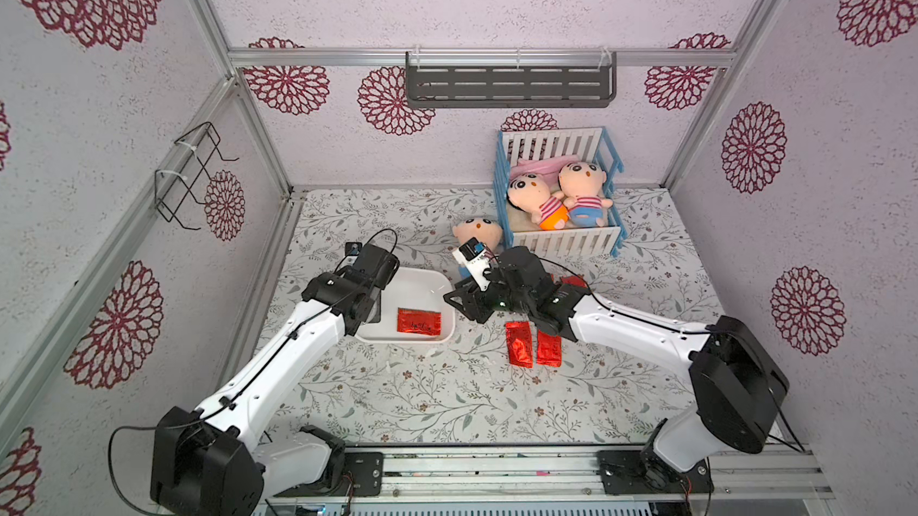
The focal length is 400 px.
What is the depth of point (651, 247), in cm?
110.0
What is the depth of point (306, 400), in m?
0.847
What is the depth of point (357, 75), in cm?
99.9
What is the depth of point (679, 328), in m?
0.500
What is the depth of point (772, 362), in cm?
47.3
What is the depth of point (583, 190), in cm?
103.4
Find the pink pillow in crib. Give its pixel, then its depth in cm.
(548, 168), 113.6 cm
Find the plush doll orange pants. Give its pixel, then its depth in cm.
(528, 192), 104.5 cm
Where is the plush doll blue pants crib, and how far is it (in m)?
(584, 181), 1.027 m
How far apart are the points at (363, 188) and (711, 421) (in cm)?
102.7
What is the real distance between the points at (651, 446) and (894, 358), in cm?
40.5
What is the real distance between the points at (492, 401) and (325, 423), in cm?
34.3
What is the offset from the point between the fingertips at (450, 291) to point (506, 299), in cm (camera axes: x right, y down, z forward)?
10.2, -0.4, -10.3
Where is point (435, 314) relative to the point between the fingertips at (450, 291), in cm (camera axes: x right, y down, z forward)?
-3.7, 7.5, 12.9
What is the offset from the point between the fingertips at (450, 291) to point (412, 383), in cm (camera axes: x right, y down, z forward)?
-8.3, 20.6, 5.0
